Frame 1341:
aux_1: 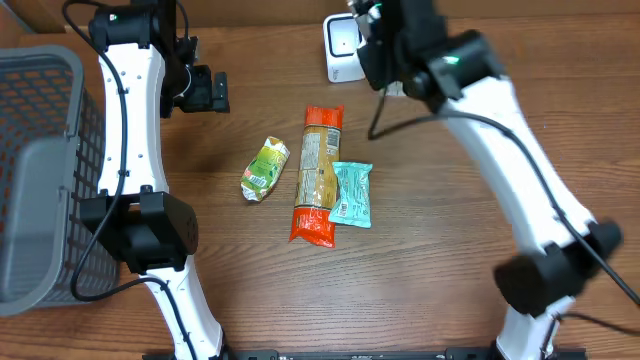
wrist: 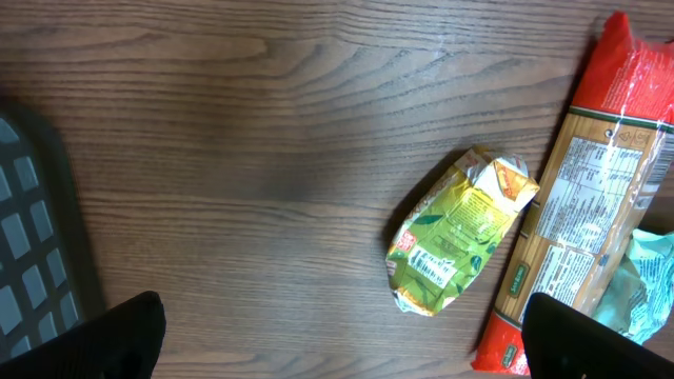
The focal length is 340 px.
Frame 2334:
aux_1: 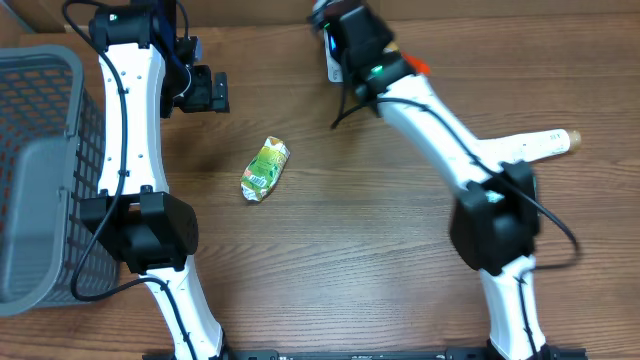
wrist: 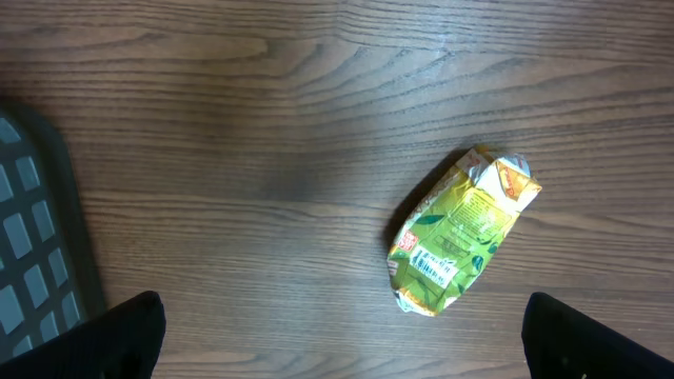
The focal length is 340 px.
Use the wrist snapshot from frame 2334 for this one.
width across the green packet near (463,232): 66 mm
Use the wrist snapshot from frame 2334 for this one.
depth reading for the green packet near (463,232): 243 mm
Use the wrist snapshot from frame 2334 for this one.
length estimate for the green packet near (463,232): 141 mm
